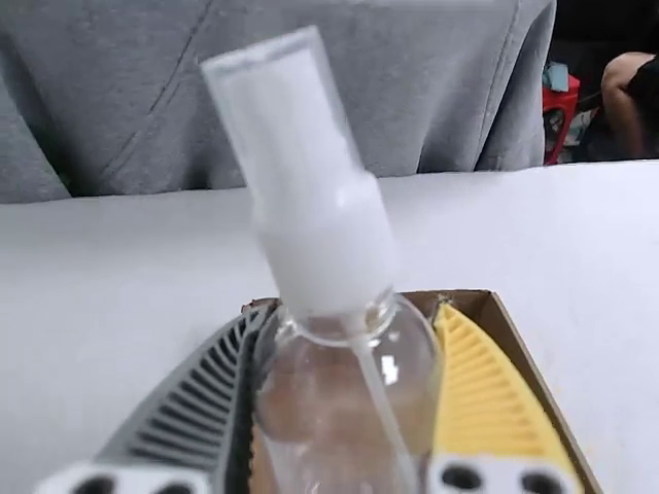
Operator: camera distance: pixel column 626, row 409 less than the bottle near column 339, row 401?
Robot: nope
Operator: Which is at a greater distance from the camera, pixel column 536, row 308 or pixel column 188, row 46? Tell me briefly.
Robot: Pixel column 536, row 308.
Operator: Straight-line distance, the bottle near column 339, row 401 to pixel column 176, row 295? No need to be exact. Tell me briefly.
Robot: Just about 27 centimetres.
